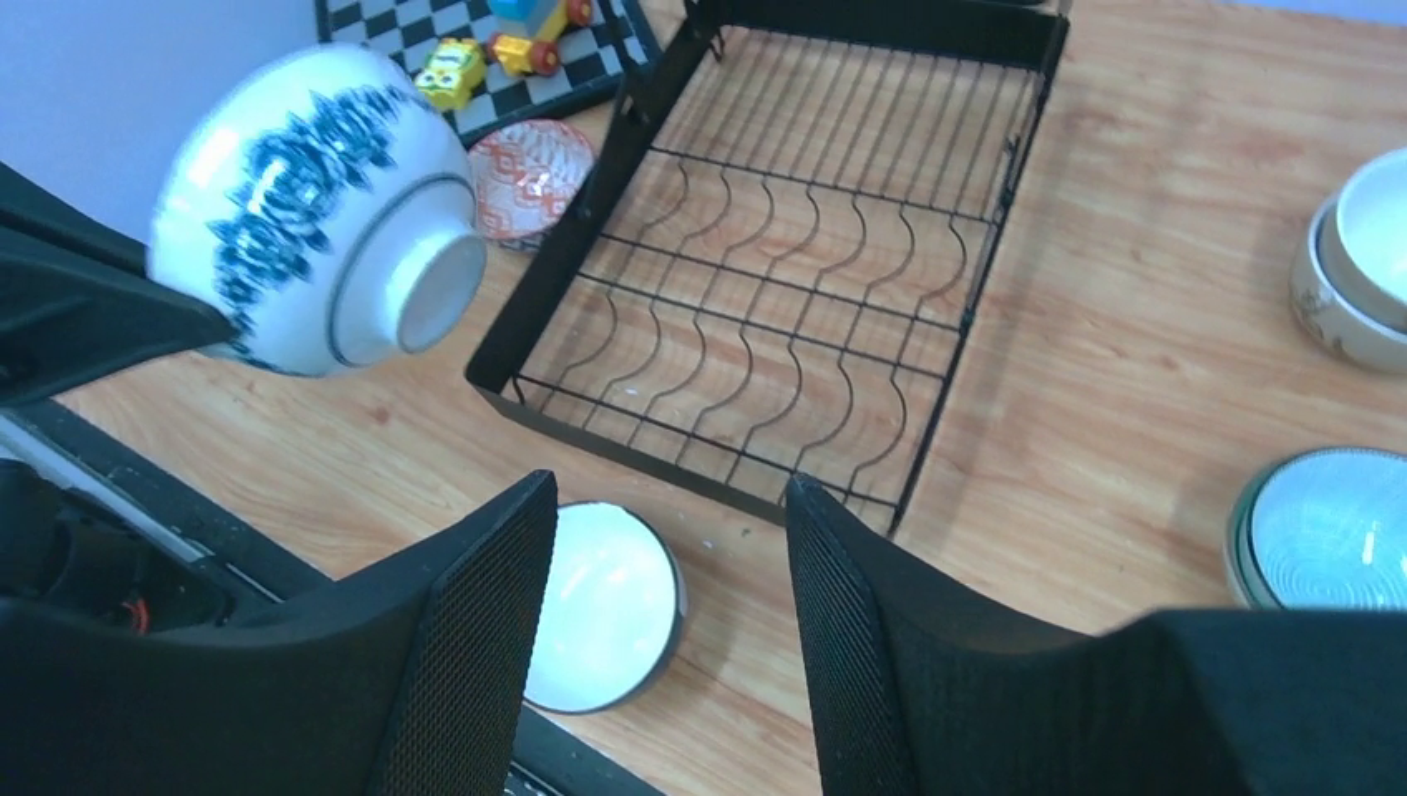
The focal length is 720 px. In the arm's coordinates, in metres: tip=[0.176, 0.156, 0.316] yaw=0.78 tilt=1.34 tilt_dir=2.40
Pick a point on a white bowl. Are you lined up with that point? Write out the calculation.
White bowl: pixel (314, 236)
Where the gripper would land if lowered straight down: (787, 660)
Gap right in the picture ≈ -0.107 m
Gap up in the picture ≈ 0.081 m
Picture right, in the arm's axes = (cos(yaw), sin(yaw)) = (cos(0.78), sin(0.78)) = (0.711, 0.703)
Picture up, in the arm's axes = (-sin(yaw), cos(yaw)) = (-0.703, 0.711)
Move = gap right × picture right + gap up × picture up = -0.107 × (0.711, 0.703) + 0.081 × (-0.703, 0.711) = (-0.133, -0.018) m
Target = tip + move = (0.176, 0.156) + (-0.133, -0.018) = (0.043, 0.138) m
Distance to move = √((-0.133)² + (-0.018)²) = 0.134 m
Lined up (within 0.02 m)? 0.134 ≥ 0.02, so no
